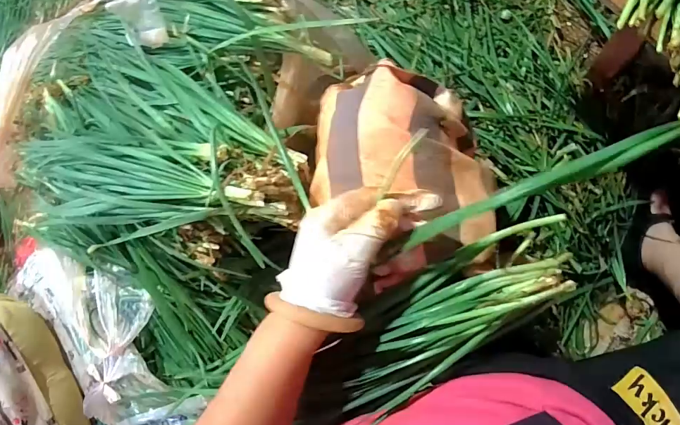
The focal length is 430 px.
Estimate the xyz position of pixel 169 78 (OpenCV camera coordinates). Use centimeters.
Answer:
(-19.8, -16.1, 46.6)

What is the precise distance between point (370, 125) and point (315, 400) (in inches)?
10.21

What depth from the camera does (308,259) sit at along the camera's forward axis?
12.22 inches

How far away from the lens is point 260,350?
30.8 cm

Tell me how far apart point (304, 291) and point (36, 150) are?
0.48m

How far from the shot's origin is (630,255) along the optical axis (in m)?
0.65

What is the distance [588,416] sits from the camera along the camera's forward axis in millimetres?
282

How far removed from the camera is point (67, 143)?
49.0 cm

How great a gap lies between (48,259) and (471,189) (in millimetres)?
759

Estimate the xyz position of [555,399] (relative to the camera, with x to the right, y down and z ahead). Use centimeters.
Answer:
(17.4, 14.5, 29.1)

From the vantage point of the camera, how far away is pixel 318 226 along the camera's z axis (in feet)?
1.02

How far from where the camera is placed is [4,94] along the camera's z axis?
1.712 feet

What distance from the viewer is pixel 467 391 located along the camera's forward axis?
1.026ft

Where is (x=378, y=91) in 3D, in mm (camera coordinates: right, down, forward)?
(35, -109, 378)

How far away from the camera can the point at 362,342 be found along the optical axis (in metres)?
0.37
